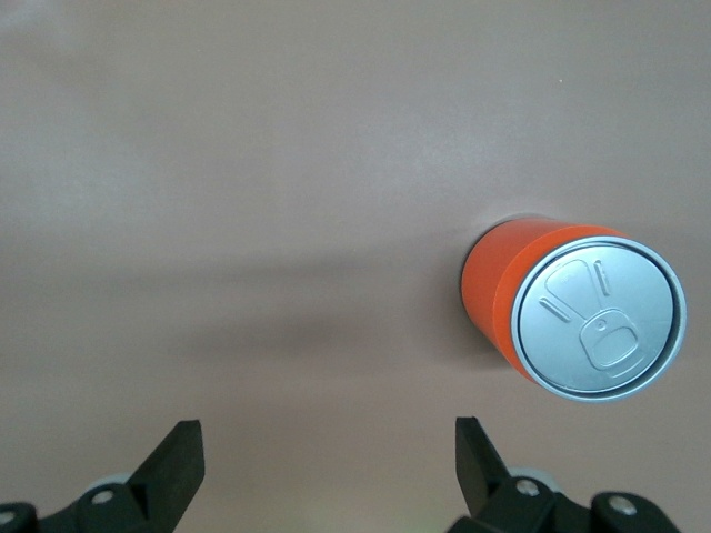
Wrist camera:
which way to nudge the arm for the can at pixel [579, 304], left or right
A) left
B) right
B
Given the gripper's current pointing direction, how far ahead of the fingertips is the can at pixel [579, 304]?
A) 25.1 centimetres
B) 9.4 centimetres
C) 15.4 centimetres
A
